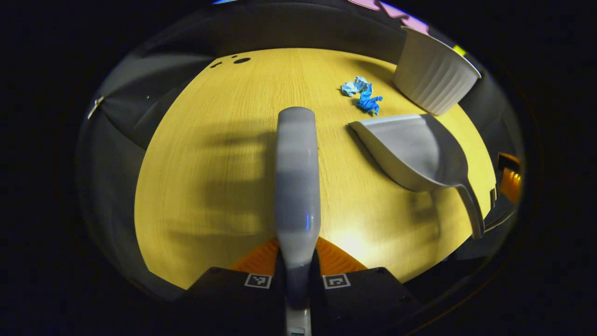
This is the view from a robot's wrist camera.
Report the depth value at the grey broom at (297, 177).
10.8 cm

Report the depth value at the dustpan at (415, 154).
17.8 cm

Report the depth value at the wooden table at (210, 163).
17.2 cm

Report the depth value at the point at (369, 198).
16.0 cm

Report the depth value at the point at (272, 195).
16.0 cm

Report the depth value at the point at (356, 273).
6.4 cm

